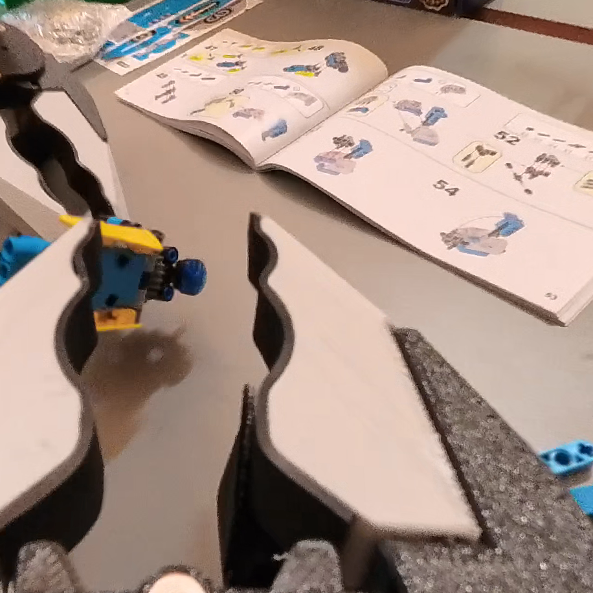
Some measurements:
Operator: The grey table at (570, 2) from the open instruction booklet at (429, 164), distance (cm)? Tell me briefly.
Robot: Looks like 22.4 centimeters.
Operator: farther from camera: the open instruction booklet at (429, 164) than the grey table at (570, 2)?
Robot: nope
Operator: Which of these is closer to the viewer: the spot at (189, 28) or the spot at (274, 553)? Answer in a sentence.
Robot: The spot at (274, 553) is closest.
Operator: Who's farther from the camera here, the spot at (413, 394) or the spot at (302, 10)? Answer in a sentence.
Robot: The spot at (302, 10) is farther.
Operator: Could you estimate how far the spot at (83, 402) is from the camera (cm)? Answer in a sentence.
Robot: The camera is 7.4 centimeters from the spot at (83, 402).
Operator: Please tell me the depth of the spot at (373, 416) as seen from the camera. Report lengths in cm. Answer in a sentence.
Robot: The camera is 8.2 centimeters from the spot at (373, 416).
